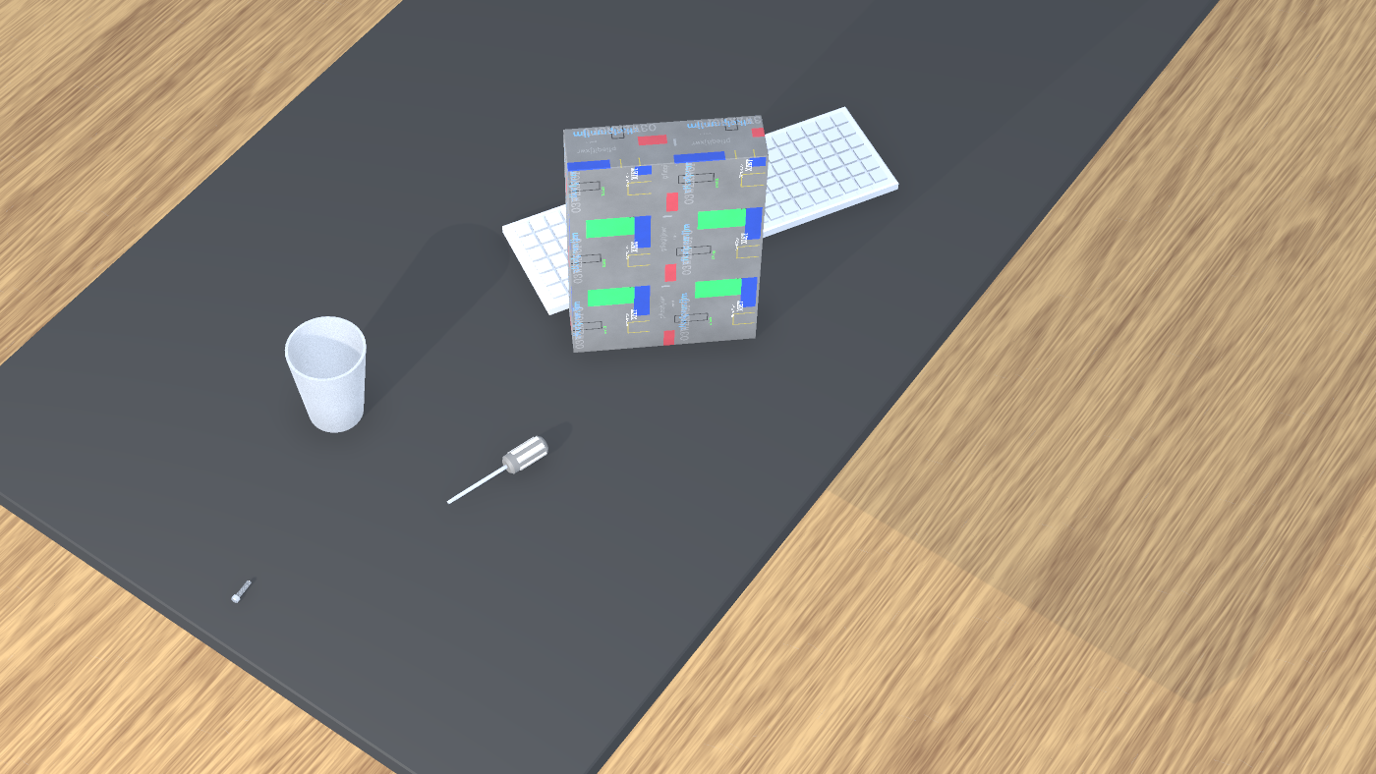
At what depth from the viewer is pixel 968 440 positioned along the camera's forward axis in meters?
3.338

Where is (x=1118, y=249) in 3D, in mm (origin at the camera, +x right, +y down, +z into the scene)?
(652, -207, 3550)

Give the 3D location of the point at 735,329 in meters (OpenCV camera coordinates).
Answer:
(0.051, -0.062, 2.533)

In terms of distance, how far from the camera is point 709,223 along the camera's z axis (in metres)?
2.382

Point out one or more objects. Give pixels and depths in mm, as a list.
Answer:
- cup [329,370]: 2474 mm
- screwdriver [515,461]: 2425 mm

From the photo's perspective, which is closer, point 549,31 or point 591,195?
point 591,195

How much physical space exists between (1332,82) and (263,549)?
211.6 centimetres

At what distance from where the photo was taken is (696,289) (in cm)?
246.8

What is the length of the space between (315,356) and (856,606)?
1.006m

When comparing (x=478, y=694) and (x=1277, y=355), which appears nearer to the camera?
(x=478, y=694)

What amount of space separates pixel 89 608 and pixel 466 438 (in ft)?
3.022

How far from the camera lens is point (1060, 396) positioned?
3.387m

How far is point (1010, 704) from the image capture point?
121.71 inches

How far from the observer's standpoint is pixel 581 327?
2.499 metres

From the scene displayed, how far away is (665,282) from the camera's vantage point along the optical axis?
245.2cm

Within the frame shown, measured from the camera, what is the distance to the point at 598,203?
7.668 ft

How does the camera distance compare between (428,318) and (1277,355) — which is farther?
(1277,355)

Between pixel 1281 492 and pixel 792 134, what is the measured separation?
3.370ft
